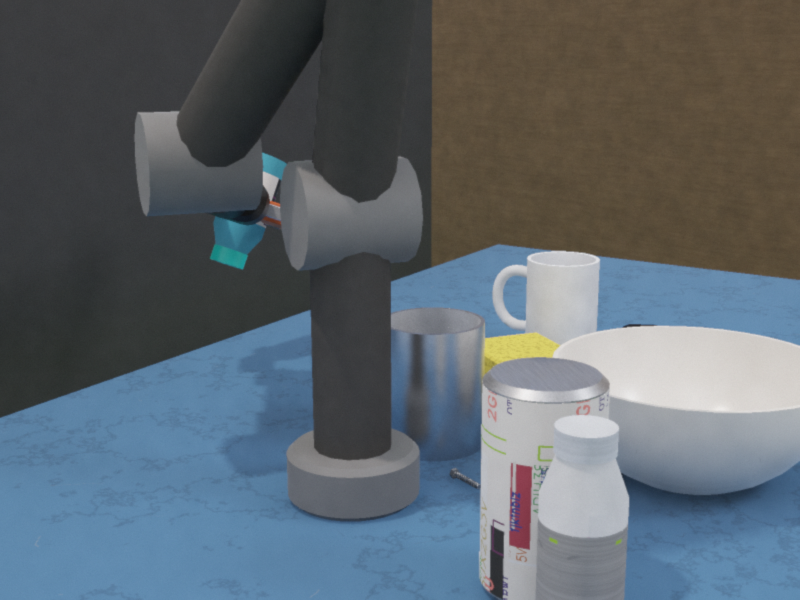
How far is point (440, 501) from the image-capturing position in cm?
70.4

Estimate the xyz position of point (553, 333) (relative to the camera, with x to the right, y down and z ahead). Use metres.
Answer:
(0.139, 0.030, 0.984)

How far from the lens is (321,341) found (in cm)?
66.9

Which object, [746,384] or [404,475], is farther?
[746,384]

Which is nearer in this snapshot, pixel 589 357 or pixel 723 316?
pixel 589 357

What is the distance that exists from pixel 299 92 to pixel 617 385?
64.2cm

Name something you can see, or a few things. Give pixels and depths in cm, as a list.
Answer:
- bowl (701,383): 81.5 cm
- mug (554,295): 97.5 cm

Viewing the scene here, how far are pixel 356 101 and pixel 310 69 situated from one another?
0.732m

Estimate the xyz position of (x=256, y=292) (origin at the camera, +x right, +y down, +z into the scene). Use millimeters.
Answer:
(-169, -9, 1280)

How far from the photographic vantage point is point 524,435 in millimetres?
545

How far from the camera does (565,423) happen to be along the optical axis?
0.516 m

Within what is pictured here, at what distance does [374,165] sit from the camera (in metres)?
0.626

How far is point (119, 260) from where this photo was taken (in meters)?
1.094

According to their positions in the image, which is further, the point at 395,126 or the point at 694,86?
the point at 694,86

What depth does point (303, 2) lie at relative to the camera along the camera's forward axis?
1.937 feet

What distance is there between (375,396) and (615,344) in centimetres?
22.6

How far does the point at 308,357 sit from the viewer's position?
1.009m

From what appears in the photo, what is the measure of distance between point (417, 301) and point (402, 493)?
1.781ft
